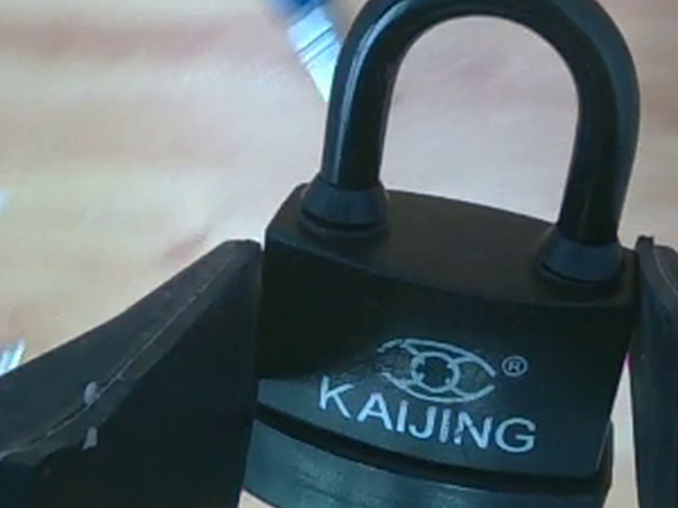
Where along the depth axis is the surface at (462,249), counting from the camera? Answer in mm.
~135 mm.

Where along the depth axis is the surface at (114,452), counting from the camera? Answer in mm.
~93 mm.

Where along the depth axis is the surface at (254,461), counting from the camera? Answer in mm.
~142 mm.

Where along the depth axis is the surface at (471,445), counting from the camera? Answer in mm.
~131 mm.

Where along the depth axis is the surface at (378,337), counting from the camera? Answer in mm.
~130 mm.

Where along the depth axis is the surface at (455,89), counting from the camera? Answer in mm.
~250 mm.

